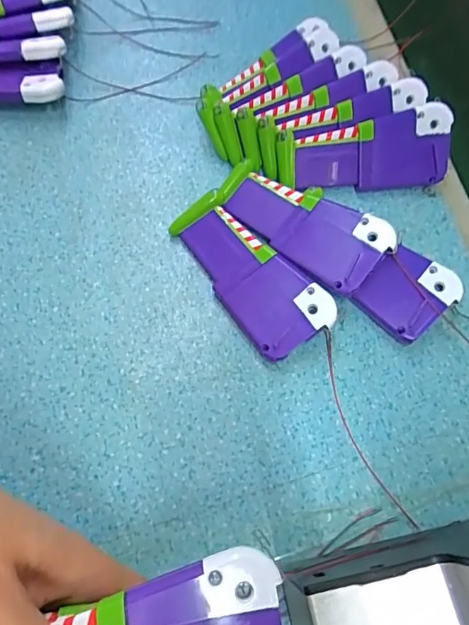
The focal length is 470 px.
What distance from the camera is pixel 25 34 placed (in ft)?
1.175

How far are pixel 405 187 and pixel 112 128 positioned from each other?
22.2 centimetres

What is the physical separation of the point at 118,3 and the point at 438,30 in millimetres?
281

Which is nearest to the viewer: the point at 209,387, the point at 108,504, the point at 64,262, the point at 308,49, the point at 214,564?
the point at 214,564

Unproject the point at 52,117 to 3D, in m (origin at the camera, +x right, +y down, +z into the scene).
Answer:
(-0.138, -0.148, 0.358)

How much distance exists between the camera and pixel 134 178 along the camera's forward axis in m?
0.340

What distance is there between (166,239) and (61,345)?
9.7cm

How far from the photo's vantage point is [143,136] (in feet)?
1.165

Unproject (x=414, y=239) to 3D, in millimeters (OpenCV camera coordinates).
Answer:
(125, -50, 327)

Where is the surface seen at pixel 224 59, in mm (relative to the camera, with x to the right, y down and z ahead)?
(-8, -209, 389)

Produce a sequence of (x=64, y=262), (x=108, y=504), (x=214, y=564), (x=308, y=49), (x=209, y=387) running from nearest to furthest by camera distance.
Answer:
(x=214, y=564) < (x=108, y=504) < (x=209, y=387) < (x=64, y=262) < (x=308, y=49)

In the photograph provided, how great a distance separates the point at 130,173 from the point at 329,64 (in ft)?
0.541

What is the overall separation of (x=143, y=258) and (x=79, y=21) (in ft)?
0.711

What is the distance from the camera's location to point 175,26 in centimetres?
39.9

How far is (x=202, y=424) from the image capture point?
0.273 m

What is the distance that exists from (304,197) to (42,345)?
0.625ft

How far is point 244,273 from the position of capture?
0.965 feet

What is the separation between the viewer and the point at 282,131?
0.323m

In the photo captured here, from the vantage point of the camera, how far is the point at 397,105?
0.326m

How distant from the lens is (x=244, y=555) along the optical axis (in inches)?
6.89

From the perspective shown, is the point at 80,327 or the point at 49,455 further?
the point at 80,327

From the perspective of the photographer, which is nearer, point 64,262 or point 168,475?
point 168,475

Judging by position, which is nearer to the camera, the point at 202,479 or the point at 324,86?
the point at 202,479
